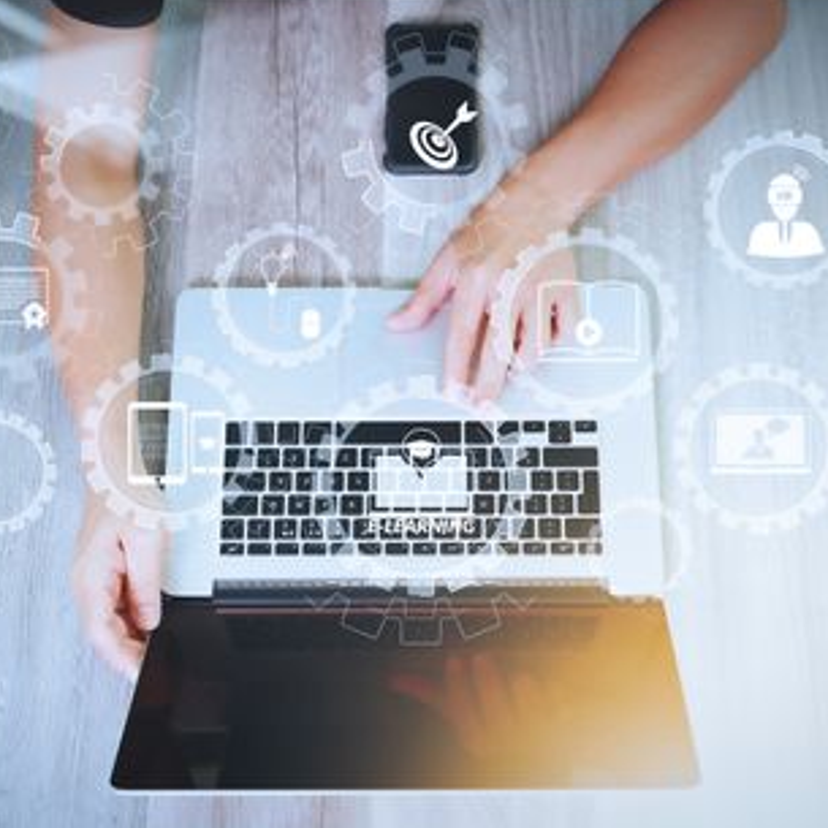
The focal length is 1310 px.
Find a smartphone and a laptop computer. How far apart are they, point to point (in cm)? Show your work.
Smartphone: pixel (433, 99), depth ≈ 108.7 cm
Laptop computer: pixel (400, 576), depth ≈ 94.8 cm
Gap in the image plane ≈ 37.3 cm
Depth gap = 108.7 − 94.8 = 13.9 cm
Total distance = √(gap in the image plane² + depth gap²) = √(37.3² + 13.9²) = 39.8 cm
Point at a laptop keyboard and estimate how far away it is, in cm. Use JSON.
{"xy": [411, 487], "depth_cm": 96.6}
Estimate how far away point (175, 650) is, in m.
0.938
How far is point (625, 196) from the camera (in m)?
1.070
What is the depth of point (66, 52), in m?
1.050
